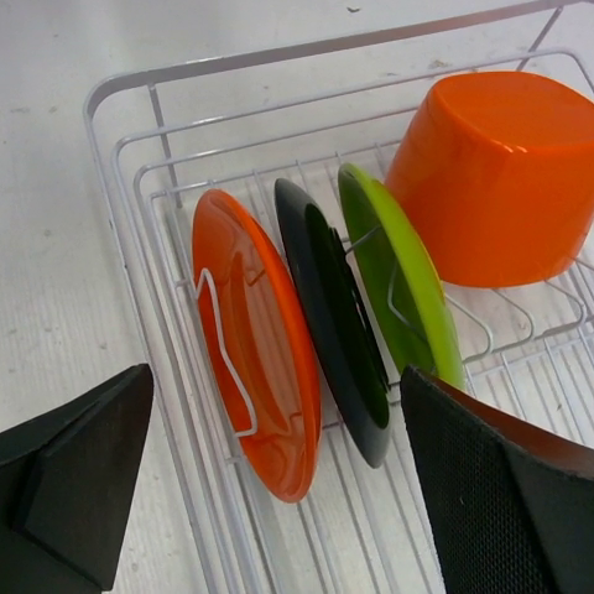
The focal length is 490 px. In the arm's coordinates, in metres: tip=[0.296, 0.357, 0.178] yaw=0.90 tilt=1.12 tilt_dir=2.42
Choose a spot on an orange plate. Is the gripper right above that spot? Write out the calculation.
Orange plate: pixel (265, 333)
Going straight down, the gripper lands at: (244, 395)
Gap right in the image ≈ 0.001 m
Gap up in the image ≈ 0.018 m
Image right, in the arm's axes = (cos(yaw), sin(yaw)) = (cos(0.90), sin(0.90)) = (0.622, 0.783)
Image up, in the arm's axes = (-sin(yaw), cos(yaw)) = (-0.783, 0.622)
Move = gap right × image right + gap up × image up = 0.001 × (0.622, 0.783) + 0.018 × (-0.783, 0.622) = (-0.013, 0.012) m
Goal = tip + move = (0.296, 0.357) + (-0.013, 0.012) = (0.283, 0.369) m
Length of the move = √((-0.013)² + 0.012²) = 0.018 m
Lined up (within 0.02 m)? 0.018 < 0.02, so yes
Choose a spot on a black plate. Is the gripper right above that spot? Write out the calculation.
Black plate: pixel (334, 312)
Going straight down, the gripper lands at: (244, 395)
Gap right in the image ≈ 0.028 m
Gap up in the image ≈ 0.025 m
Image right, in the arm's axes = (cos(yaw), sin(yaw)) = (cos(0.90), sin(0.90)) = (0.622, 0.783)
Image up, in the arm's axes = (-sin(yaw), cos(yaw)) = (-0.783, 0.622)
Move = gap right × image right + gap up × image up = 0.028 × (0.622, 0.783) + 0.025 × (-0.783, 0.622) = (-0.002, 0.037) m
Goal = tip + move = (0.296, 0.357) + (-0.002, 0.037) = (0.294, 0.394) m
Length of the move = √((-0.002)² + 0.037²) = 0.037 m
Lined up (within 0.02 m)? 0.037 ≥ 0.02, so no
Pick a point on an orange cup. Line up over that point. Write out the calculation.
Orange cup: pixel (499, 170)
Going straight down, the gripper lands at: (244, 395)
Gap right in the image ≈ 0.109 m
Gap up in the image ≈ 0.096 m
Image right, in the arm's axes = (cos(yaw), sin(yaw)) = (cos(0.90), sin(0.90)) = (0.622, 0.783)
Image up, in the arm's axes = (-sin(yaw), cos(yaw)) = (-0.783, 0.622)
Move = gap right × image right + gap up × image up = 0.109 × (0.622, 0.783) + 0.096 × (-0.783, 0.622) = (-0.007, 0.145) m
Goal = tip + move = (0.296, 0.357) + (-0.007, 0.145) = (0.289, 0.502) m
Length of the move = √((-0.007)² + 0.145²) = 0.145 m
Lined up before moving (within 0.02 m)? 0.145 ≥ 0.02, so no
